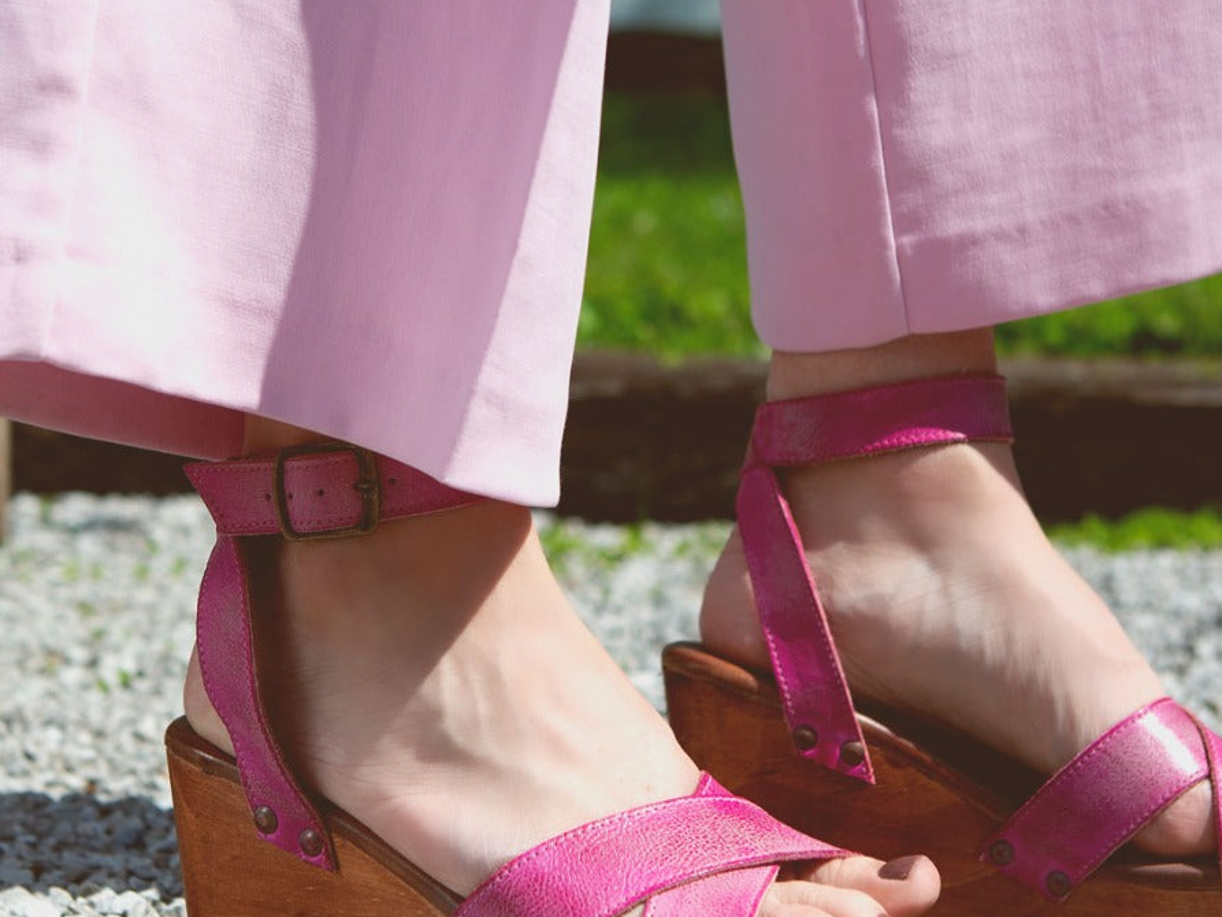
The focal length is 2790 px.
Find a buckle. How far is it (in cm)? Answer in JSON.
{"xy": [359, 487], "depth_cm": 82.3}
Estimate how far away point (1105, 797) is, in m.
0.90
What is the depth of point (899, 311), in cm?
93.0
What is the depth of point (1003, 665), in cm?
92.4
